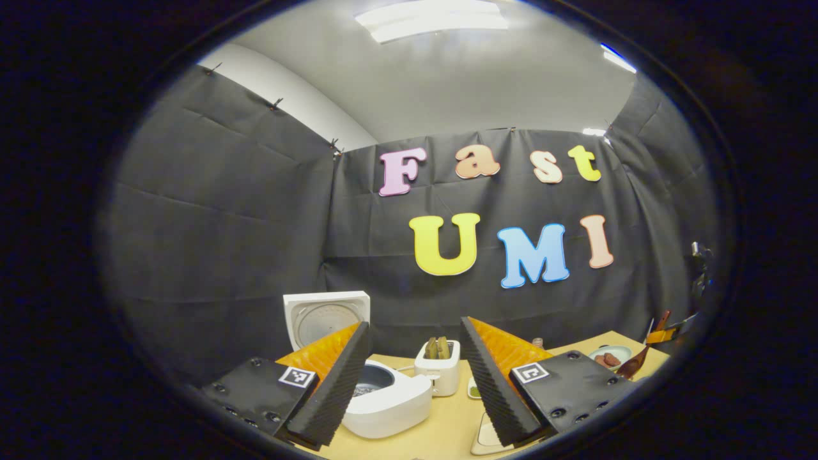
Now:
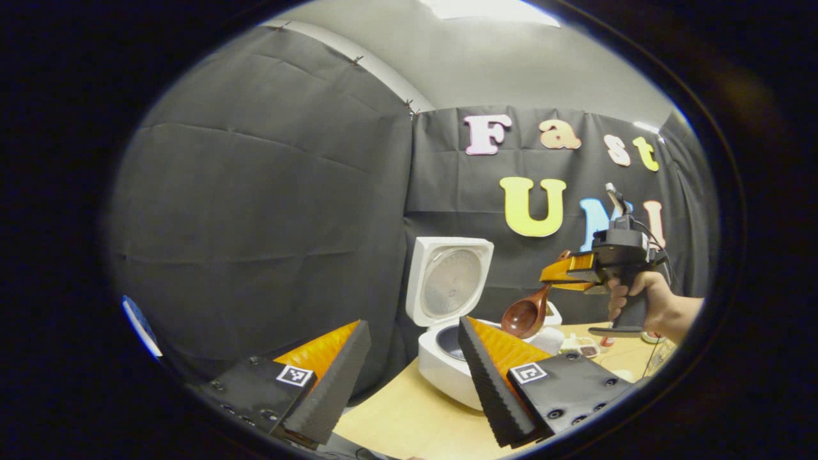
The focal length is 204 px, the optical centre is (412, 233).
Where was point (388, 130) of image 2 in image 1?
[306, 176]
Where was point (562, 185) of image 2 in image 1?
[476, 218]
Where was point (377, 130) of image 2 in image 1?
[292, 179]
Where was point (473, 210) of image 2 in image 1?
[383, 254]
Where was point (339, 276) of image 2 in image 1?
[262, 320]
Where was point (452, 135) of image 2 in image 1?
[368, 176]
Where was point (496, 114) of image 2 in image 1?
[412, 148]
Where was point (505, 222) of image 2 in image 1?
[415, 264]
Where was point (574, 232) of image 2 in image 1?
[493, 266]
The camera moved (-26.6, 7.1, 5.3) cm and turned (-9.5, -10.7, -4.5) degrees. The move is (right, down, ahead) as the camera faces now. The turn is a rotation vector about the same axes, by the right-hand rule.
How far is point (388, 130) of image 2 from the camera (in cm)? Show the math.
Match in image 1: (306, 176)
Lens distortion: too large to triangulate
Depth by eye ≈ 103.5 cm
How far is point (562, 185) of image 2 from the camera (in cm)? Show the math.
Match in image 1: (476, 218)
Lens distortion: too large to triangulate
Depth by eye ≈ 80.8 cm
